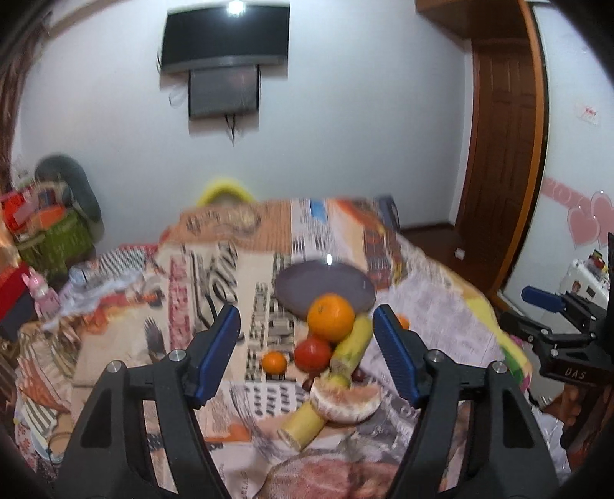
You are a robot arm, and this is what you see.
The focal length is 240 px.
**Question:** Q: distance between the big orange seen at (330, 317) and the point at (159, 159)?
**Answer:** 1357 mm

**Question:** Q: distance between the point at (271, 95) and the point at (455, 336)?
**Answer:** 1415 mm

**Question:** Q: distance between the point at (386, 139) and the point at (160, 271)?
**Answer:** 1625 mm

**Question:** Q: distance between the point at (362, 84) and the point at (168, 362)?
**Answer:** 1698 mm

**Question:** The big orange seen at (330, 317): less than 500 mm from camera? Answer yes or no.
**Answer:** Yes

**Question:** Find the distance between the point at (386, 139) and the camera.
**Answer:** 1516 mm

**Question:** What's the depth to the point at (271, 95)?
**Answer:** 1163 mm

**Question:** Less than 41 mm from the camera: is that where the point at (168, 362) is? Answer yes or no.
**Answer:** No

